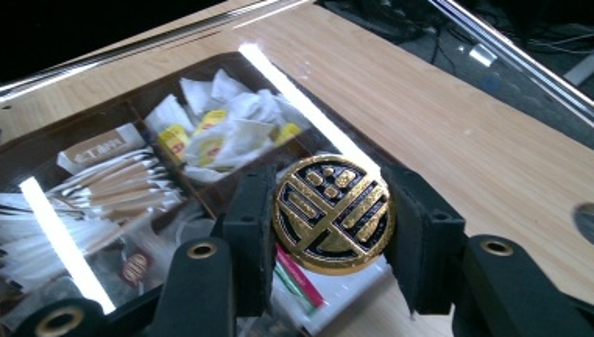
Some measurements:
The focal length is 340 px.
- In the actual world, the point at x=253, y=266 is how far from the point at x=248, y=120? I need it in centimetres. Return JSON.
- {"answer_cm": 22.3}
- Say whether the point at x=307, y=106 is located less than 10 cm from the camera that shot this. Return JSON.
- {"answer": false}
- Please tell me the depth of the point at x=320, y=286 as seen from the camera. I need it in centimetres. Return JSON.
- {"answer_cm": 20.5}
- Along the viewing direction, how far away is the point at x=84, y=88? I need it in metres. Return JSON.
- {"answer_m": 0.399}
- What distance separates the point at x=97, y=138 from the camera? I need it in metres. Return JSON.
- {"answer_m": 0.278}
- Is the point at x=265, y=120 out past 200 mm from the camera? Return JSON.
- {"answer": true}
